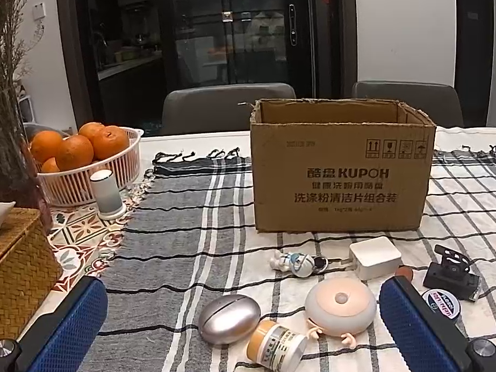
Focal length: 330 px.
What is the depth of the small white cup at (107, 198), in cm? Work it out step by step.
Real size: about 8.4 cm
Endpoints: (97, 170), (115, 219)
Size in pixels = sqrt((115 - 97)^2 + (219 - 170)^2) = 52 px
Depth = focal length * real size / size in pixels = 330 * 8.4 / 52 = 53.3 cm
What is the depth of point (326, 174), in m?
0.395
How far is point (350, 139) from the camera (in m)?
0.370
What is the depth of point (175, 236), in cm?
45.8
